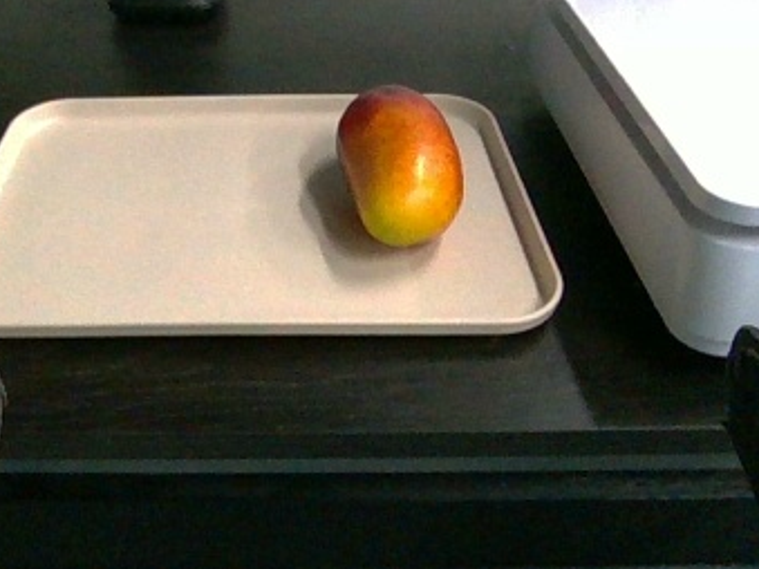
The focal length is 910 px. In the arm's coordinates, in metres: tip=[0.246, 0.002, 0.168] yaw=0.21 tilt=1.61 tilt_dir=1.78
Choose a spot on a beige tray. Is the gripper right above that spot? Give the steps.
Beige tray: pixel (148, 227)
Spot straight below the gripper: below the image
Gap right in the image ≈ -0.077 m
Gap up in the image ≈ 0.331 m
Image right, in the arm's axes = (cos(yaw), sin(yaw)) = (cos(0.21), sin(0.21)) = (0.978, 0.208)
Image up, in the arm's axes = (-sin(yaw), cos(yaw)) = (-0.208, 0.978)
Move = gap right × image right + gap up × image up = -0.077 × (0.978, 0.208) + 0.331 × (-0.208, 0.978) = (-0.144, 0.308) m
Target = tip + move = (0.246, 0.002) + (-0.144, 0.308) = (0.102, 0.310) m
Length of the move = √((-0.144)² + 0.308²) = 0.340 m
Lined up (within 0.02 m)? 0.340 ≥ 0.02, so no
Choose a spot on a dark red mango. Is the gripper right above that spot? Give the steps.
Dark red mango: pixel (399, 164)
Spot straight below the gripper: below the image
Gap right in the image ≈ 0.052 m
Gap up in the image ≈ 0.310 m
Image right, in the arm's axes = (cos(yaw), sin(yaw)) = (cos(0.21), sin(0.21)) = (0.978, 0.208)
Image up, in the arm's axes = (-sin(yaw), cos(yaw)) = (-0.208, 0.978)
Move = gap right × image right + gap up × image up = 0.052 × (0.978, 0.208) + 0.310 × (-0.208, 0.978) = (-0.014, 0.314) m
Target = tip + move = (0.246, 0.002) + (-0.014, 0.314) = (0.232, 0.316) m
Length of the move = √((-0.014)² + 0.314²) = 0.314 m
Lined up (within 0.02 m)? 0.314 ≥ 0.02, so no
